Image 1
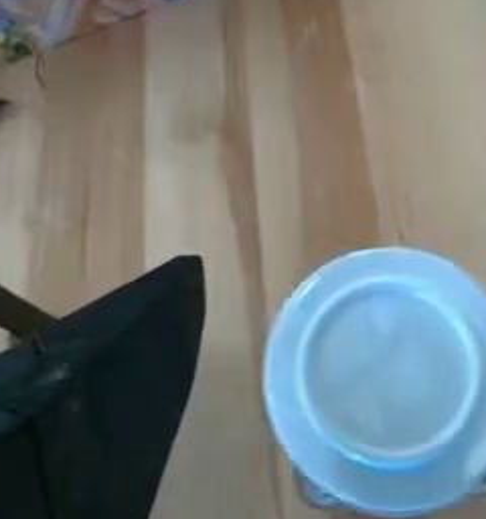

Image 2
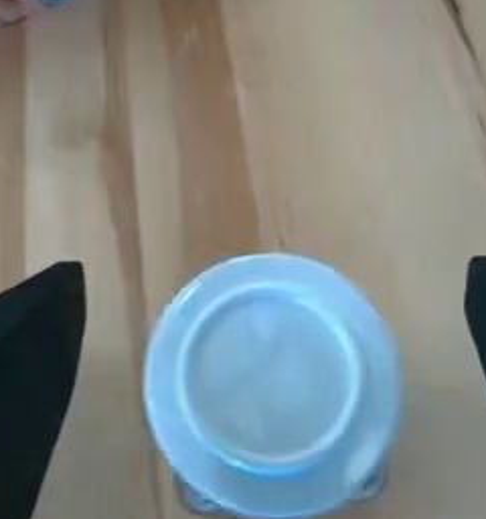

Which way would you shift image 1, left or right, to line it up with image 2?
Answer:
left
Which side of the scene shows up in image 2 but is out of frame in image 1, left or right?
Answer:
right
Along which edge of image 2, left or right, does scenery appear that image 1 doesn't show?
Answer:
right
